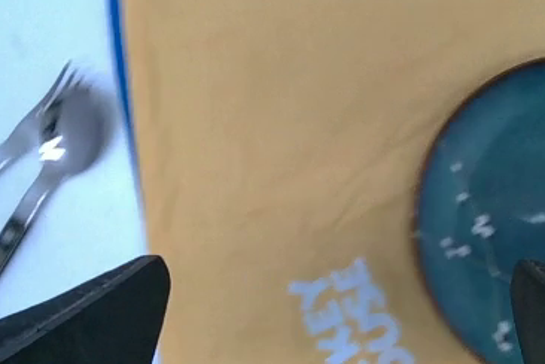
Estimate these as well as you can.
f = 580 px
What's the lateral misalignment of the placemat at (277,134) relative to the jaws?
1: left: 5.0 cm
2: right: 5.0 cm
1
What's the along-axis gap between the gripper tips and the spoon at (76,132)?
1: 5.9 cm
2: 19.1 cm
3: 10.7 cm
2
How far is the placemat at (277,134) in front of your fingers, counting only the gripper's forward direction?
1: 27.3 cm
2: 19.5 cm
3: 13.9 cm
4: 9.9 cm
2
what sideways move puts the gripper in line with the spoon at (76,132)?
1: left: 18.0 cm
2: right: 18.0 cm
1
